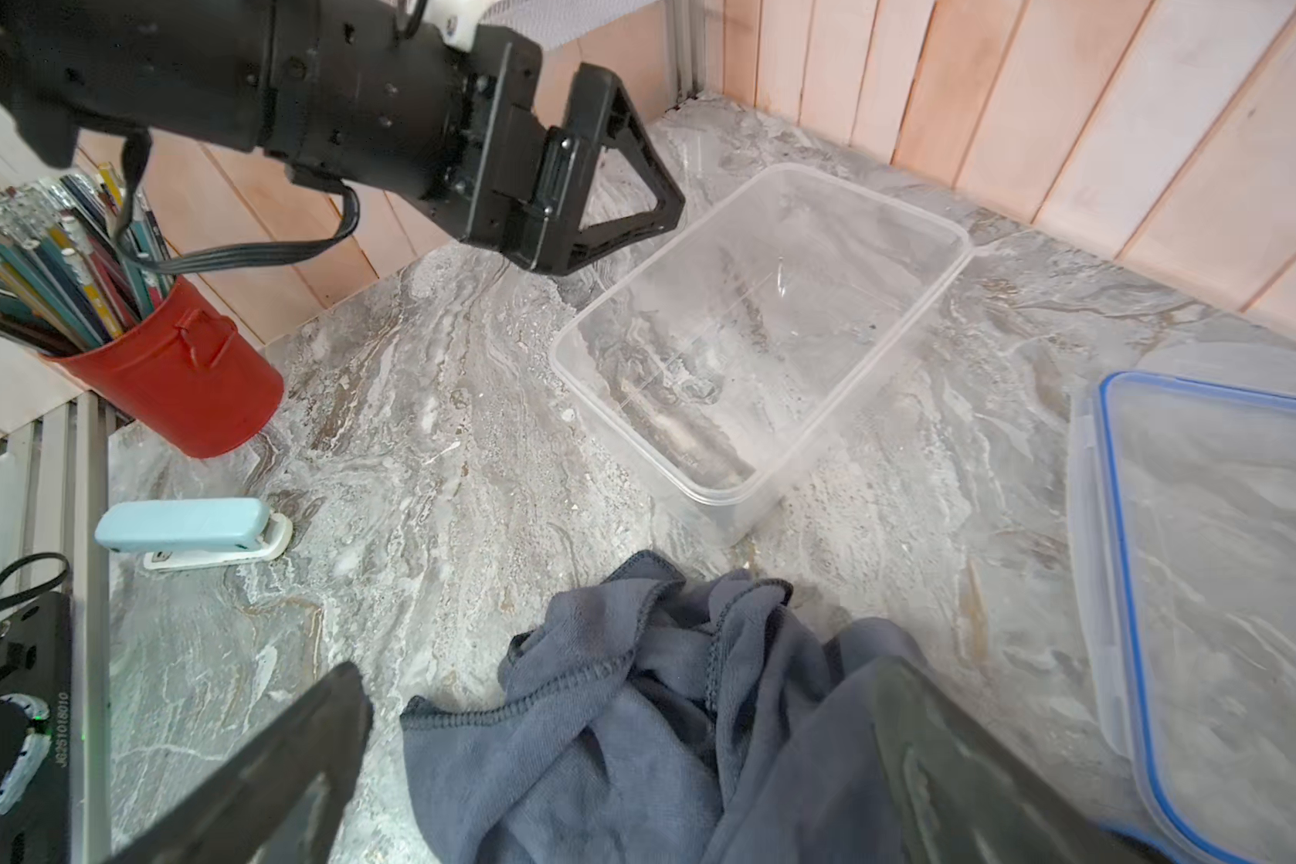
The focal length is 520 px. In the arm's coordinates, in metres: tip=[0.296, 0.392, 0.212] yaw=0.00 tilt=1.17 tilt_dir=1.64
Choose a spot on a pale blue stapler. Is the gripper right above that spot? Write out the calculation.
Pale blue stapler: pixel (186, 525)
Where the gripper would land: (687, 784)
Gap right in the picture ~ -0.312 m
Gap up in the picture ~ 0.129 m
Picture right, in the arm's axes = (cos(yaw), sin(yaw)) = (cos(0.00), sin(0.00)) = (1.000, 0.000)
Picture up, in the arm's axes = (-sin(yaw), cos(yaw)) = (0.000, 1.000)
Move = gap right * picture right + gap up * picture up = -0.312 * (1.000, 0.000) + 0.129 * (0.000, 1.000) = (-0.312, 0.129) m
Target = tip + move = (0.296, 0.392) + (-0.312, 0.129) = (-0.016, 0.521) m
Distance to move = sqrt((-0.312)**2 + 0.129**2) = 0.338 m
Lined up (within 0.02 m)? 0.338 >= 0.02, so no
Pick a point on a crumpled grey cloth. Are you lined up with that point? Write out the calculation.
Crumpled grey cloth: pixel (636, 740)
Where the gripper would land: (687, 784)
Gap right in the picture ~ -0.021 m
Gap up in the picture ~ 0.014 m
Picture right, in the arm's axes = (cos(yaw), sin(yaw)) = (cos(0.00), sin(0.00)) = (1.000, 0.000)
Picture up, in the arm's axes = (-sin(yaw), cos(yaw)) = (0.000, 1.000)
Move = gap right * picture right + gap up * picture up = -0.021 * (1.000, 0.000) + 0.014 * (0.000, 1.000) = (-0.021, 0.014) m
Target = tip + move = (0.296, 0.392) + (-0.021, 0.014) = (0.275, 0.406) m
Distance to move = sqrt((-0.021)**2 + 0.014**2) = 0.025 m
Lined up (within 0.02 m)? 0.025 >= 0.02, so no
